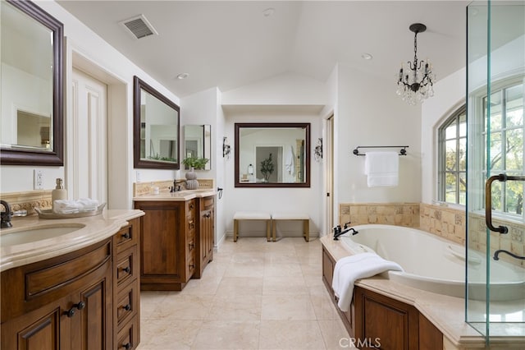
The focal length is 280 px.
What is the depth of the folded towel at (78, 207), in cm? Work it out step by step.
Edge pixels: (52, 207), (99, 204)
Physical span ≈ 25.3 cm
Span in the image = √((99 − 52)² + (207 − 204)²) = 47 px
Depth = focal length × physical span / span in the image = 280 × 25.3 / 47 = 150.7 cm
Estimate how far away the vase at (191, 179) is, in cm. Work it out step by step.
Edge pixels: (191, 166), (192, 189)
Physical span ≈ 31.3 cm
Span in the image = √((192 − 191)² + (189 − 166)²) = 23 px
Depth = focal length × physical span / span in the image = 280 × 31.3 / 23 = 381.0 cm
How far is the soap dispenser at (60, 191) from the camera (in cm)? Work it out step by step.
Edge pixels: (60, 178), (52, 208)
Physical span ≈ 18.2 cm
Span in the image = √((60 − 52)² + (208 − 178)²) = 31 px
Depth = focal length × physical span / span in the image = 280 × 18.2 / 31 = 164.4 cm
